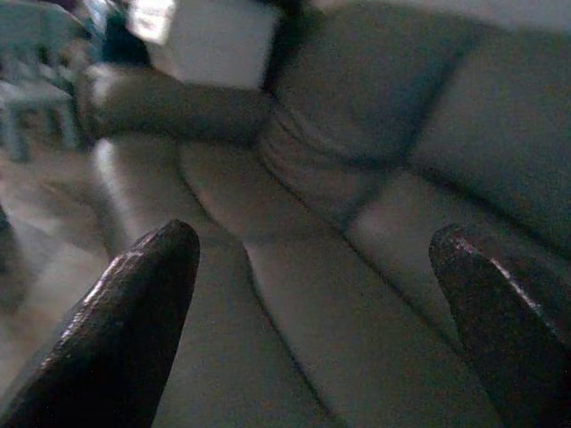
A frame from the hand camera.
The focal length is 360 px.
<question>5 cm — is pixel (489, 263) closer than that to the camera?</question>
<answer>Nope</answer>
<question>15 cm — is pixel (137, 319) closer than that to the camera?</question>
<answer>Yep</answer>
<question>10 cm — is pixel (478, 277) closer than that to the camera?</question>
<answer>Yep</answer>
